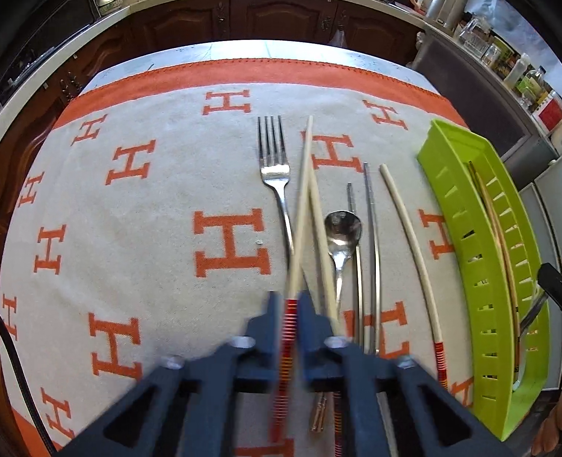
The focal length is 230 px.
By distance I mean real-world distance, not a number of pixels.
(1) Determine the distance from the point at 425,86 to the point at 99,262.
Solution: Approximately 531 mm.
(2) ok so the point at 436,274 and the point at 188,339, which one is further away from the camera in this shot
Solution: I think the point at 436,274.
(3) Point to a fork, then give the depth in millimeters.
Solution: 274,169, 165 mm
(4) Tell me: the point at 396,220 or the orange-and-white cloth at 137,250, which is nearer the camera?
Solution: The orange-and-white cloth at 137,250 is nearer the lens.
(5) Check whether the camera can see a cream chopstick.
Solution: Yes
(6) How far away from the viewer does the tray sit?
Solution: That's 134 mm.
